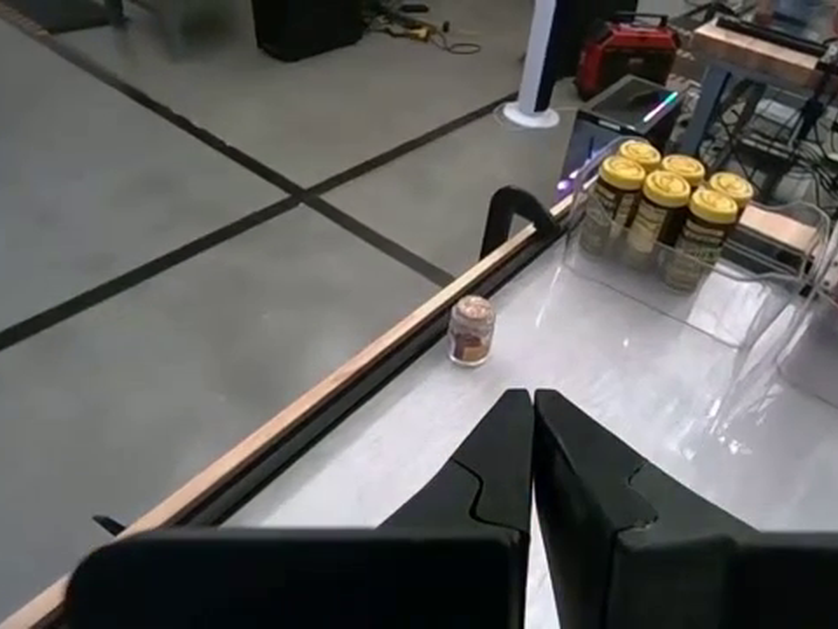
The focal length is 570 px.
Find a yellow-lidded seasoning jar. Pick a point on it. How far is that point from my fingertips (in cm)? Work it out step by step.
Where the fingertips would meet: pixel (536, 418), depth ~ 11.0 cm
Yellow-lidded seasoning jar: pixel (714, 210), depth ~ 57.9 cm
Ahead = object depth - fingertip depth = 57.9 - 11.0 = 46.9 cm
Right of the fingertips ~ 22.7 cm
Down from the fingertips ~ -13.0 cm
Straight-line distance = sqrt(ahead**2 + right**2 + down**2) = sqrt(46.9**2 + 22.7**2 + (-13.0)**2) = 53.7 cm
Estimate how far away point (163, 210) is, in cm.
203.5
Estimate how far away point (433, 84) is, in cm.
320.4
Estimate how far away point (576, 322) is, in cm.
59.4
